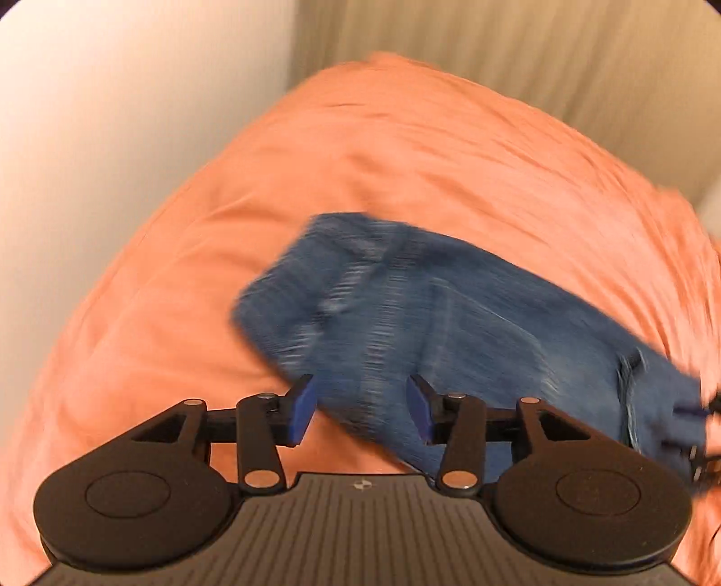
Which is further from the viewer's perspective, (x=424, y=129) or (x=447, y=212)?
(x=424, y=129)

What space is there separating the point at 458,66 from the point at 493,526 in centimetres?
173.3

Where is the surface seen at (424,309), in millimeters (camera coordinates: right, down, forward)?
(52, 4, 291)

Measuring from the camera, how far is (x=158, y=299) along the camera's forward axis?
0.258 metres

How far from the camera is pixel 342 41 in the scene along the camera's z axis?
4.170 feet

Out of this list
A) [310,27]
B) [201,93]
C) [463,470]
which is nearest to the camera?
[463,470]

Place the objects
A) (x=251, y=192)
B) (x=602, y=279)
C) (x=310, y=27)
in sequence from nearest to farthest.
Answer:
(x=251, y=192)
(x=602, y=279)
(x=310, y=27)

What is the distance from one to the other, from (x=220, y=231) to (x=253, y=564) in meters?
0.322

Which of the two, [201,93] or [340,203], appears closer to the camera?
[340,203]

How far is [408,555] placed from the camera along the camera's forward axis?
43mm

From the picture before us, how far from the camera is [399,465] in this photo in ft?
0.692

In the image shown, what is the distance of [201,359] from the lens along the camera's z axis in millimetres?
234

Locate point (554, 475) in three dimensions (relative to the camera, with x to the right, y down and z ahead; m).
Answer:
(0.040, 0.036, 0.057)

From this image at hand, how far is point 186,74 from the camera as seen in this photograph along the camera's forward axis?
0.778 m

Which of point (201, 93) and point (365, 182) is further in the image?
point (201, 93)

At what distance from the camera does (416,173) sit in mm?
450

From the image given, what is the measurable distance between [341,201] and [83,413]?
33.5 centimetres

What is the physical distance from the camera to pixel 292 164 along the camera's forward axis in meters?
0.384

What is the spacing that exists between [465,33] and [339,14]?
0.599m

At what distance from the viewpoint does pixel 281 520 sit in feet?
0.163

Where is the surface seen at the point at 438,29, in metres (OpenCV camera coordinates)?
(0.340, -1.260, 1.138)

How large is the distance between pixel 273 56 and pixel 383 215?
1.353 meters

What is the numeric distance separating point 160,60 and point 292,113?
62.3cm
